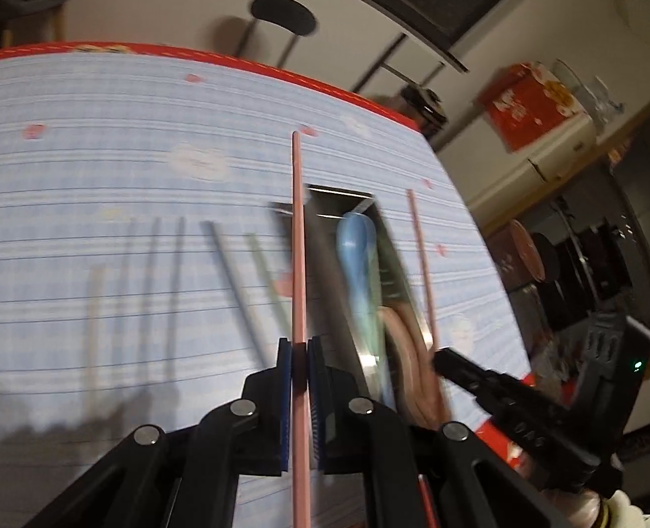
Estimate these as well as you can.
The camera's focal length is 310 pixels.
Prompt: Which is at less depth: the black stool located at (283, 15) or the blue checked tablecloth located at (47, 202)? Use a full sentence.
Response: Between the black stool located at (283, 15) and the blue checked tablecloth located at (47, 202), the one more in the foreground is the blue checked tablecloth.

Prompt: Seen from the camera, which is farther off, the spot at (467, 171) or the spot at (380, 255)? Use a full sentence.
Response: Ranking the spot at (467, 171) and the spot at (380, 255) by depth, the farther comes out as the spot at (467, 171).

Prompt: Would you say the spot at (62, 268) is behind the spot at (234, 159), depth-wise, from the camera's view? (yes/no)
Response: No

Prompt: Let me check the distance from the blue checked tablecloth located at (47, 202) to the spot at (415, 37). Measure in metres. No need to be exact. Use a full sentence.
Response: Between the blue checked tablecloth located at (47, 202) and the spot at (415, 37), the distance is 1.58 m.

